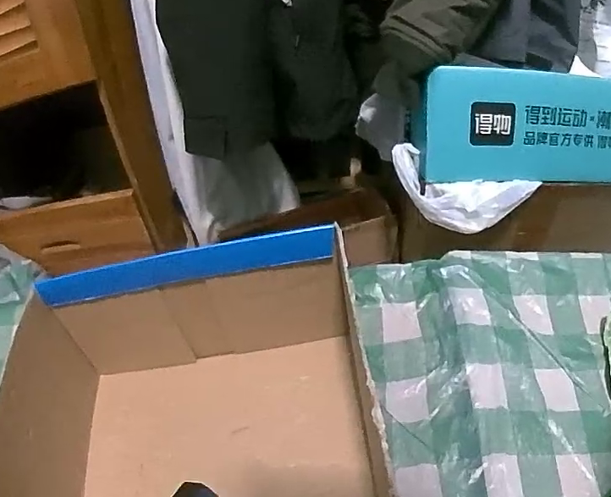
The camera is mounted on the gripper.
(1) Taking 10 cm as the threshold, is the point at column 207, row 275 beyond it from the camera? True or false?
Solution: True
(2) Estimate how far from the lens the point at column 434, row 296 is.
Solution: 38.7 cm
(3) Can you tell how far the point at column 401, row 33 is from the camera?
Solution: 52.4 cm
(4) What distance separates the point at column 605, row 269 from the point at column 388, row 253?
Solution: 43.3 cm
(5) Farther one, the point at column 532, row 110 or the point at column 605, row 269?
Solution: The point at column 532, row 110
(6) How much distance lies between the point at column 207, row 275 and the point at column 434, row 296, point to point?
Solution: 17.2 cm
